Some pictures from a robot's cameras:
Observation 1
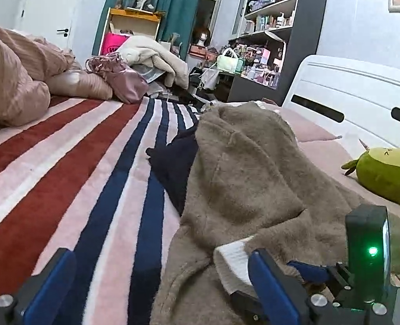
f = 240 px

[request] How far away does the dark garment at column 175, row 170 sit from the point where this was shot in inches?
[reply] 16.8 inches
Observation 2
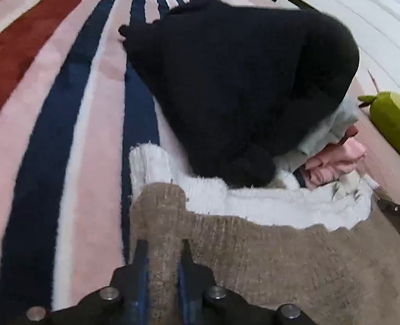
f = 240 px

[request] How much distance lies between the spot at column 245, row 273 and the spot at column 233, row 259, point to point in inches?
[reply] 0.5 inches
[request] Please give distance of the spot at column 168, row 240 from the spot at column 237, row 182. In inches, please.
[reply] 3.9 inches
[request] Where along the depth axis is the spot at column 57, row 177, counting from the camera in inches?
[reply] 5.3 inches
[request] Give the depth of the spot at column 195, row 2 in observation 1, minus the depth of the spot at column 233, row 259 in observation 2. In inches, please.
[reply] 94.8 inches
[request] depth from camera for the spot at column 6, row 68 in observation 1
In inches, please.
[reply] 14.8 inches
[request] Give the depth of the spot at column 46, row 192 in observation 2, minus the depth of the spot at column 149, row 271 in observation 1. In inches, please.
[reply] -4.8 inches
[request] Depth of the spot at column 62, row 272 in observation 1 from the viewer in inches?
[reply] 3.0 inches
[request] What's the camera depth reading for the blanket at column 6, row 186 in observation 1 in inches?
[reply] 10.8 inches
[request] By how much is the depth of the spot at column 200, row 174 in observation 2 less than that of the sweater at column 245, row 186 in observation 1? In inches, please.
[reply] 4.8 inches
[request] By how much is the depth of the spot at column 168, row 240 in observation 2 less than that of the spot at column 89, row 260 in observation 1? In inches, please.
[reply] 4.3 inches
